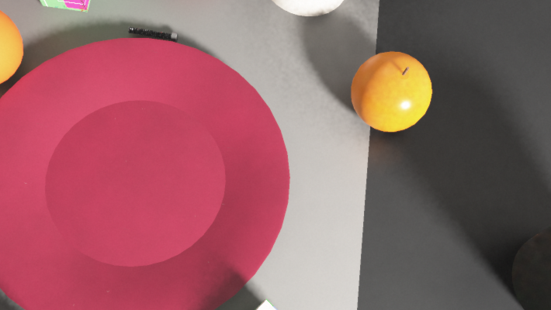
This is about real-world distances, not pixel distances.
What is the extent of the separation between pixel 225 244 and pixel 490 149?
26.0 cm

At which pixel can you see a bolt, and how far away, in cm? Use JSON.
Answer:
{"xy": [154, 33], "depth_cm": 46.1}

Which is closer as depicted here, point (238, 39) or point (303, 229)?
point (303, 229)

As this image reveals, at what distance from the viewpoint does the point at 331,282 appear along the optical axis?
41.0cm

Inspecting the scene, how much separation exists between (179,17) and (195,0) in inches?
0.96

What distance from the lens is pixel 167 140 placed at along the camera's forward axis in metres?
0.431

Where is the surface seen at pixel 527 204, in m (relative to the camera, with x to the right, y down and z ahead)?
(0.229, 0.045, 0.454)

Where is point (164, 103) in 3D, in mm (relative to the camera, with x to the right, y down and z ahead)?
(-95, -44, 442)

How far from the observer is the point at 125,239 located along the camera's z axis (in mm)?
399

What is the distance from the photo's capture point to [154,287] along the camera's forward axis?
384 mm

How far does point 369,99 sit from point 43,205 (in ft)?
0.886

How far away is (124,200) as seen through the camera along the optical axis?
41.0cm

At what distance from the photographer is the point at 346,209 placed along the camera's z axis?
43.2 centimetres

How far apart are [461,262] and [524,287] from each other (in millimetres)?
52

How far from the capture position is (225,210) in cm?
41.4

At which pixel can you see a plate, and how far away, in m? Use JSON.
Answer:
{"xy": [126, 187], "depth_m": 0.413}

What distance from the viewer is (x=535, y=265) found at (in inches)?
15.17

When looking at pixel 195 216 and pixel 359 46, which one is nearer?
pixel 195 216
